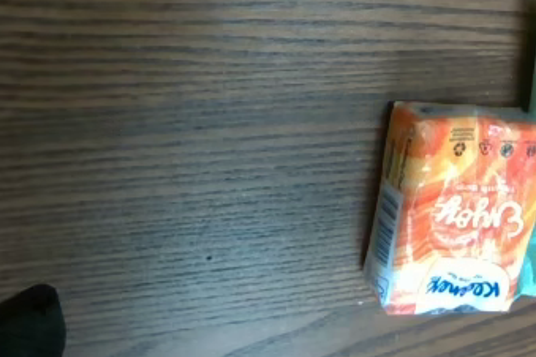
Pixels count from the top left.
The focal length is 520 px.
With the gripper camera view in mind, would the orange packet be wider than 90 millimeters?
no

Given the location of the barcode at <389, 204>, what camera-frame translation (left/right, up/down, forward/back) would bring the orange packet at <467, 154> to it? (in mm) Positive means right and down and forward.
(-24, +18, +12)

